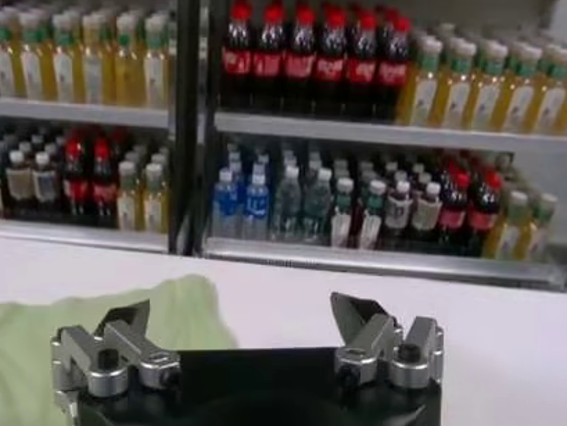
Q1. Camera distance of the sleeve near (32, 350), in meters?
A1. Estimated at 0.290 meters.

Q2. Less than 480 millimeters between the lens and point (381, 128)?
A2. No.

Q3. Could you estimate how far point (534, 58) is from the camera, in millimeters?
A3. The depth is 1057 millimeters.

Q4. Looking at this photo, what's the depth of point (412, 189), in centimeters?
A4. Looks like 119.8 centimeters.

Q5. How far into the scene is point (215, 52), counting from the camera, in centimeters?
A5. About 101.8 centimeters from the camera.

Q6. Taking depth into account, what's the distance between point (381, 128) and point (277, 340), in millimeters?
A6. Roughly 827 millimeters in a straight line.

